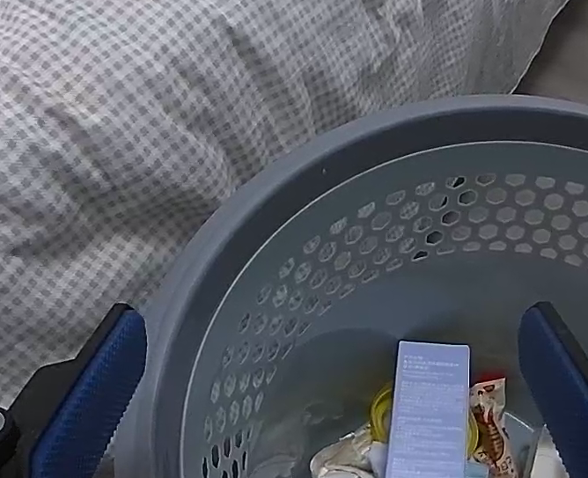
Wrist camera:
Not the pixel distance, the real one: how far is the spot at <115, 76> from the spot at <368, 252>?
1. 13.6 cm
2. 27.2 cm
1. 13.6 cm
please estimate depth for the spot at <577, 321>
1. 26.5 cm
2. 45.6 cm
1. 26.5 cm
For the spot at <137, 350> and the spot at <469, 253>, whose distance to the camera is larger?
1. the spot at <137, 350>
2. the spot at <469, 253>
2. the spot at <469, 253>
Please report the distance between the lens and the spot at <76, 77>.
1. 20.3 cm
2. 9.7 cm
1. 20.3 cm
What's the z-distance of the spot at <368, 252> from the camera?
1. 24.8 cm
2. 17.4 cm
1. 24.8 cm
